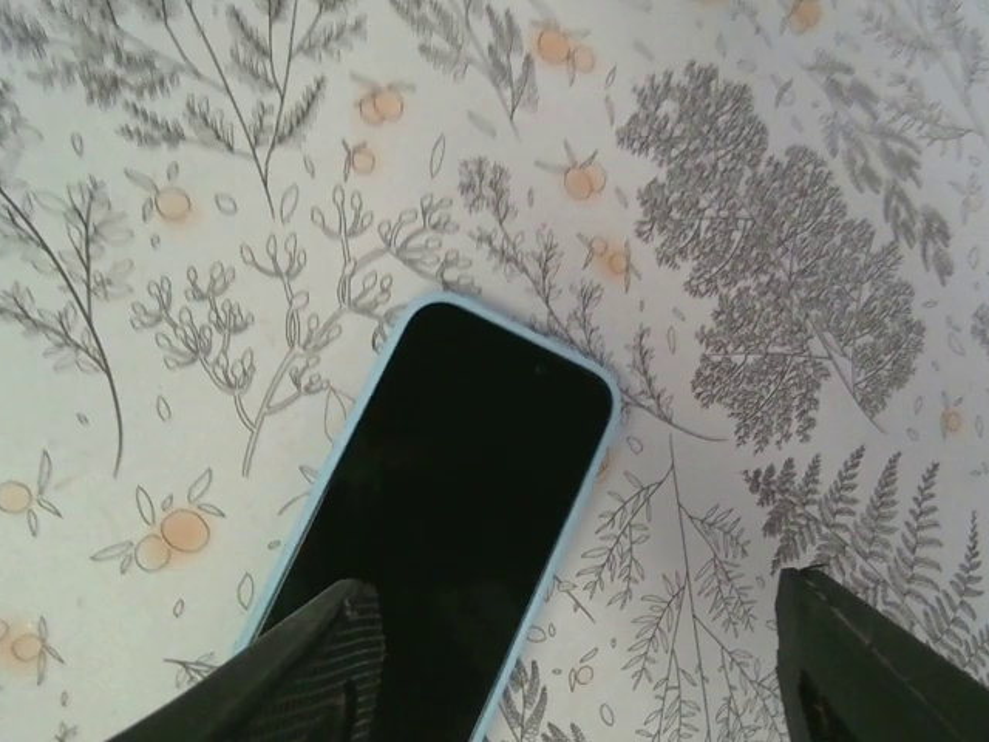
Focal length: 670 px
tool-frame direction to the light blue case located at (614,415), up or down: down
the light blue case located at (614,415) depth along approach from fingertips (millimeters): 118
